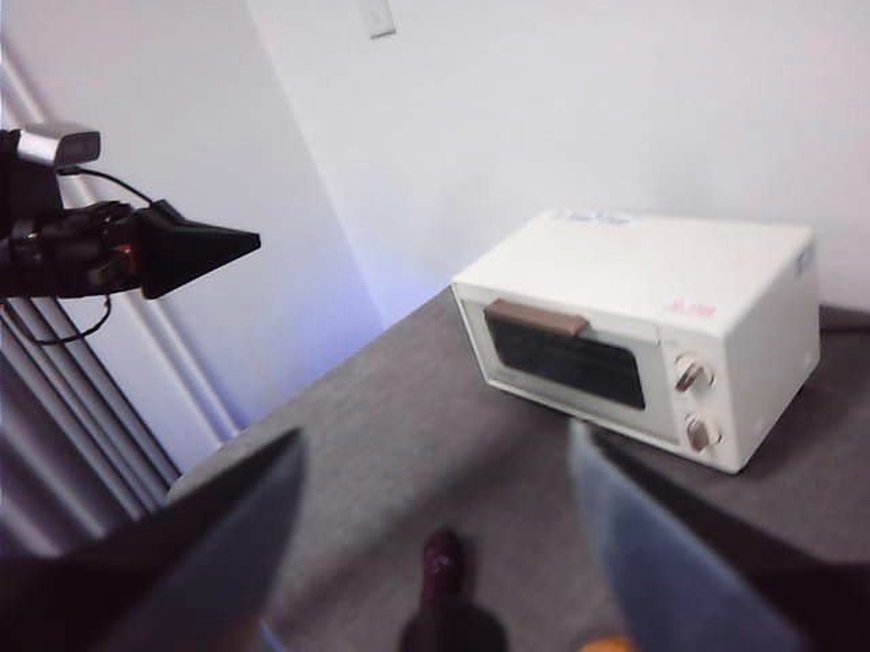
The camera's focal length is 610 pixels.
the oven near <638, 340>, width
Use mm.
about 265 mm
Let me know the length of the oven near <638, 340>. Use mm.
about 416 mm
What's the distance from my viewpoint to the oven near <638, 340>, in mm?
about 599 mm
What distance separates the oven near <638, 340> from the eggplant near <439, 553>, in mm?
about 297 mm
